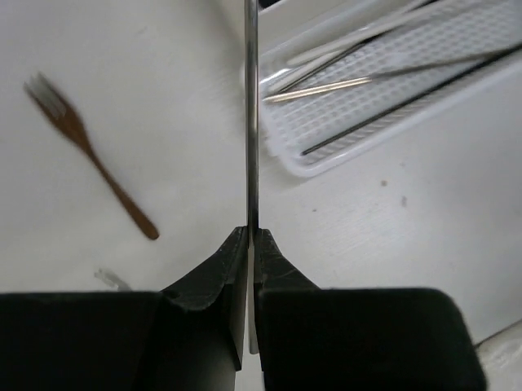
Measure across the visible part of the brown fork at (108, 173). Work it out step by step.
Actual size ≈ 17.0 cm
Opposite edges: (33, 78), (158, 237)
Size in the image = √((158 − 33)² + (237 − 78)²) = 202 px
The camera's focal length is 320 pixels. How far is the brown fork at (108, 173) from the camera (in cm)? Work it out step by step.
Depth = focal length × actual size ÷ size in the image = 320 × 17.0 ÷ 202 = 26.9 cm
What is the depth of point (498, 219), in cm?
31.8
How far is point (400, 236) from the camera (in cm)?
31.2
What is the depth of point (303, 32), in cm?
23.7
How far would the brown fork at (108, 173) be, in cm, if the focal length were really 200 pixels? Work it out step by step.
Depth = focal length × actual size ÷ size in the image = 200 × 17.0 ÷ 202 = 16.8 cm
